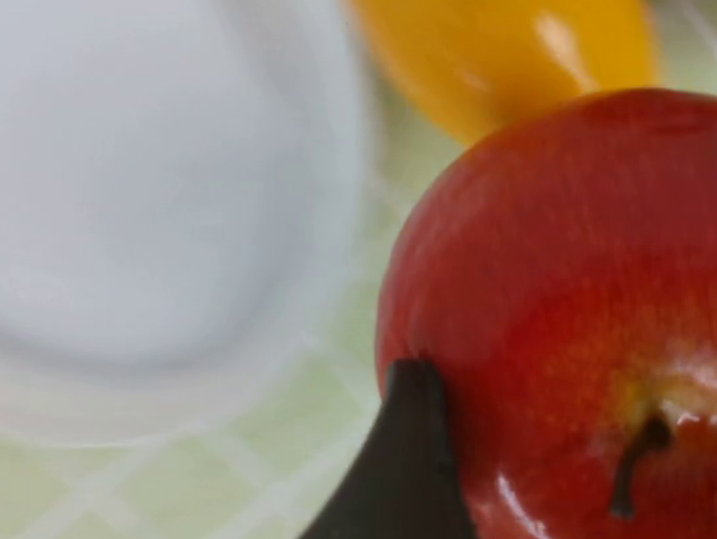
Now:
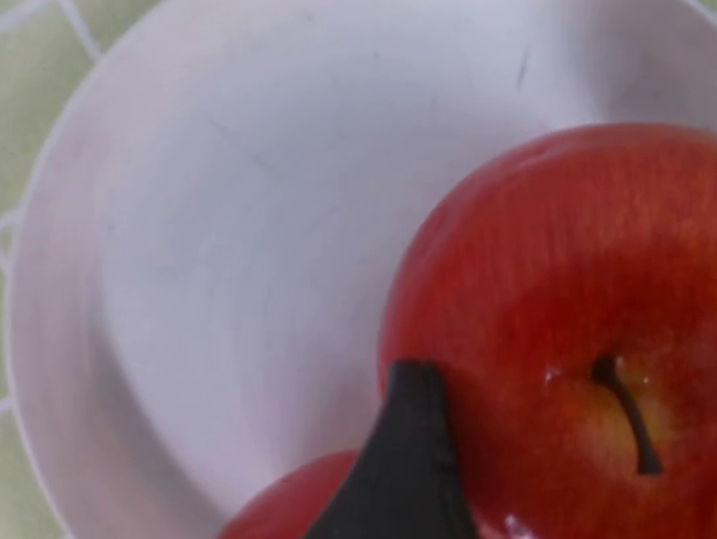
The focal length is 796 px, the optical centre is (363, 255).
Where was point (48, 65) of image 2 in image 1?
out of view
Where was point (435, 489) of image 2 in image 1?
on the gripper
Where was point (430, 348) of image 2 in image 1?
moved
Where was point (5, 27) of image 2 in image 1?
out of view
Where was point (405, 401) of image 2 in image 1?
on the gripper
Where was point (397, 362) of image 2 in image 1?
on the gripper
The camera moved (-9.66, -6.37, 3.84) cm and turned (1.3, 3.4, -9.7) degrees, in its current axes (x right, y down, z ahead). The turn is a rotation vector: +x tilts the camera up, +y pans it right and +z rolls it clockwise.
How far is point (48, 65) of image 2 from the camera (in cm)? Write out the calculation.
In image 1: out of view, so can't triangulate
Depth by eye ≈ 20.7 cm
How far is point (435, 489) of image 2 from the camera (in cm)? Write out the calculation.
In image 1: it moves with the camera, so can't triangulate
Depth by eye ≈ 7.7 cm
